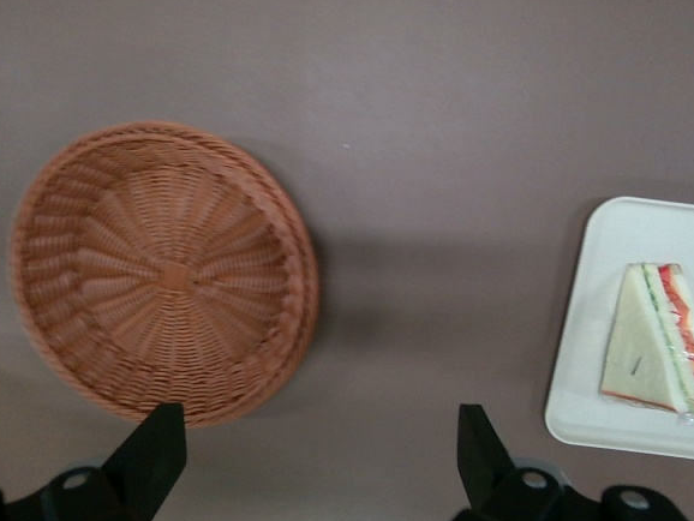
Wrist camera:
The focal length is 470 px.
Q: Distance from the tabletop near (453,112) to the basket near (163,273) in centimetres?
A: About 32.7 centimeters.
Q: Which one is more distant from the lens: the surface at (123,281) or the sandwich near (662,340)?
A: Farther: the surface at (123,281)
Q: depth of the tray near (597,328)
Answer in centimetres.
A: It's about 47.0 centimeters away.
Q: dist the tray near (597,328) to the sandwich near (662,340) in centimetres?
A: The distance is about 7.2 centimeters.
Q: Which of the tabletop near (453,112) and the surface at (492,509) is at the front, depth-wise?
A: The surface at (492,509) is closer.
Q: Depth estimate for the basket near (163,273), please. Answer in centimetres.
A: 47.6 centimeters, roughly.
